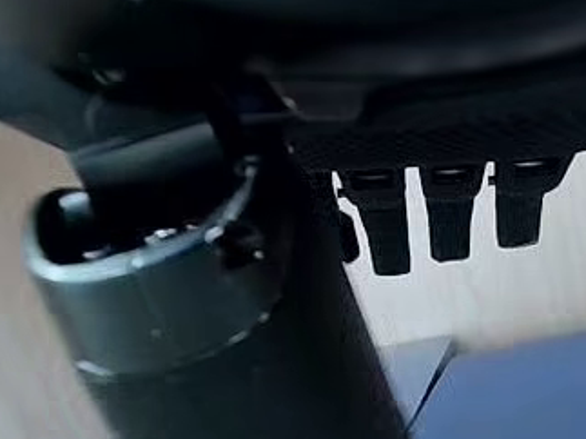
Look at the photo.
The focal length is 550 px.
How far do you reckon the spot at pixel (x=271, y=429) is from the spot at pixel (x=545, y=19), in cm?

5.1 cm

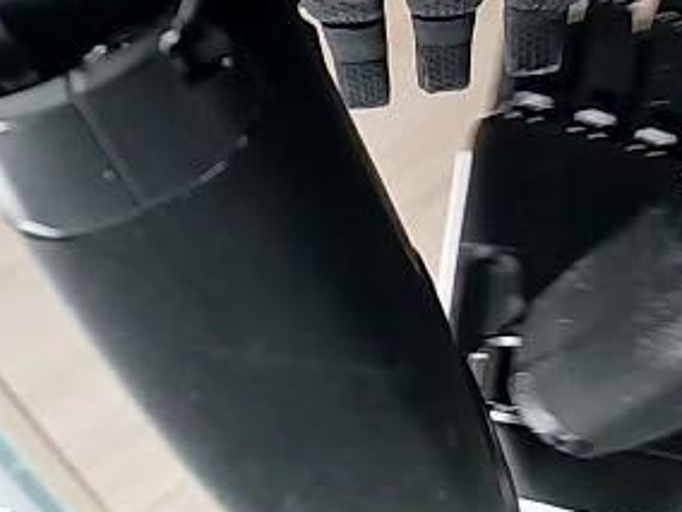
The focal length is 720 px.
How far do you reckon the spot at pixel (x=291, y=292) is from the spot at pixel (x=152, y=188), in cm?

1.7 cm

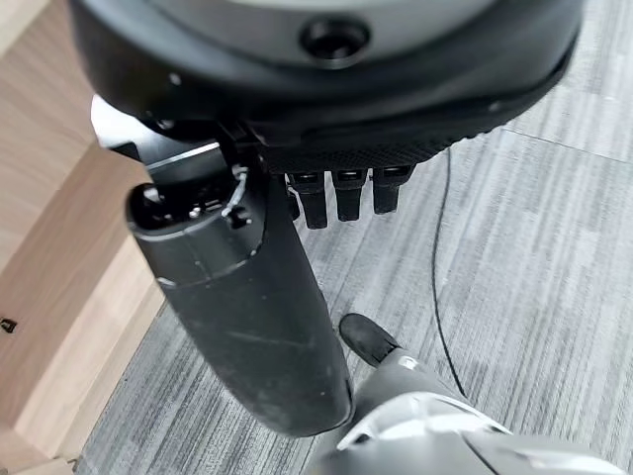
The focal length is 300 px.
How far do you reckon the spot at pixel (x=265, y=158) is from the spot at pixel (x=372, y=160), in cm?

2.6 cm

